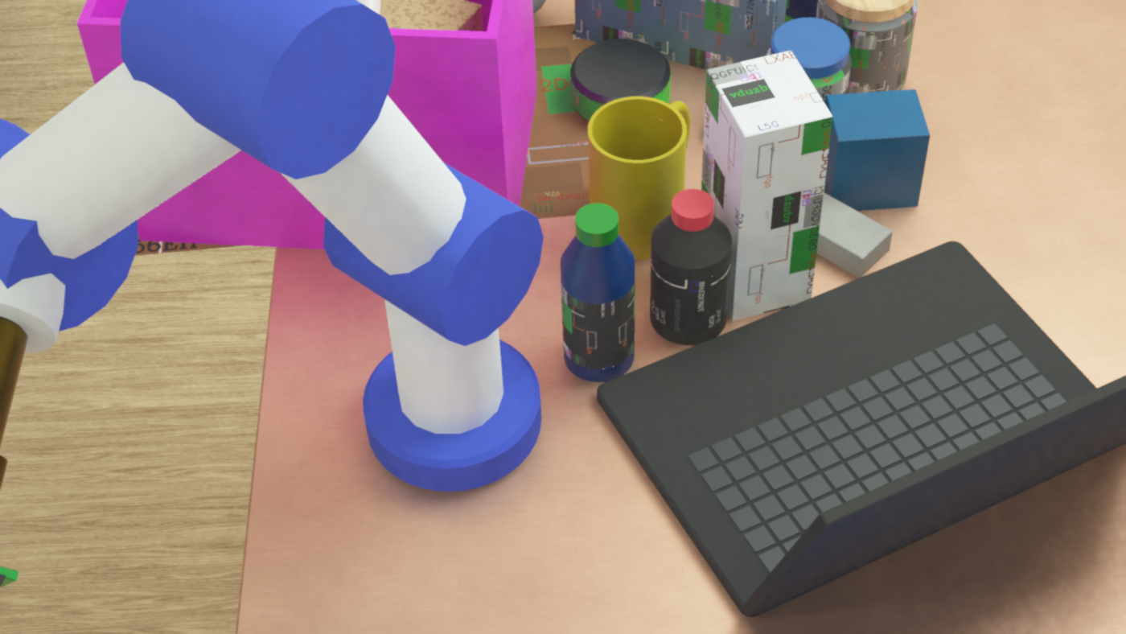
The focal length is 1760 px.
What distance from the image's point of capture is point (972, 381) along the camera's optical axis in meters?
1.273

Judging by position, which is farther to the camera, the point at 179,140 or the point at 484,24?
the point at 484,24

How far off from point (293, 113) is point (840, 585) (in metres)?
0.520

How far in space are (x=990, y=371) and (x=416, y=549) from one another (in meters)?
0.436

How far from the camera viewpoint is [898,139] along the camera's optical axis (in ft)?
4.445

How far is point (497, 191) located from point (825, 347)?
273mm

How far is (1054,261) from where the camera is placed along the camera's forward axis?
1368 millimetres

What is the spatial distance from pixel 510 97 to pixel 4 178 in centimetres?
42.8

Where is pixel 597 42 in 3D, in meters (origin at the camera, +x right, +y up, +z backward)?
(0.030, 0.244, -1.559)

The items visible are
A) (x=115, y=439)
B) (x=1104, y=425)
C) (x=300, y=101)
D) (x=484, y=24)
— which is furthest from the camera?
(x=115, y=439)

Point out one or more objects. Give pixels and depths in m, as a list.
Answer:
- mug (638, 180): 1.317 m
- box (766, 177): 1.230 m

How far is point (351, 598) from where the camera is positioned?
1.178 m

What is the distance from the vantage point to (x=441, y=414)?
1210 millimetres

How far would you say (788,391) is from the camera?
4.174 feet

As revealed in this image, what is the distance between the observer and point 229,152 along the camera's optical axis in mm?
939

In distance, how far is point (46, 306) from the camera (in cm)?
102.7

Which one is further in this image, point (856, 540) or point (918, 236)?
point (918, 236)

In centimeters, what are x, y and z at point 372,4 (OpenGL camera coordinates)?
(-14.4, 23.6, -132.7)
